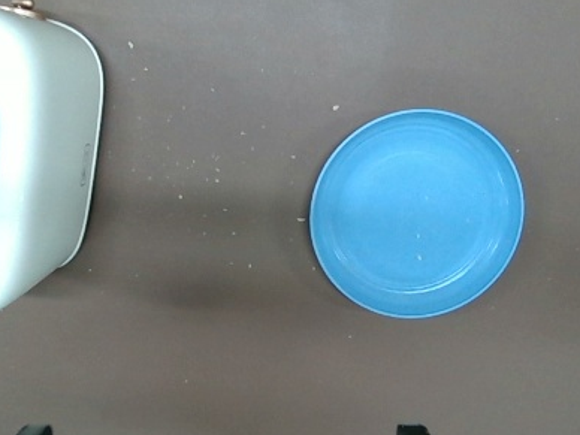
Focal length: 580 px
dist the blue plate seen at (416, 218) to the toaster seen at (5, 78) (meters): 0.373
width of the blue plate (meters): 0.197
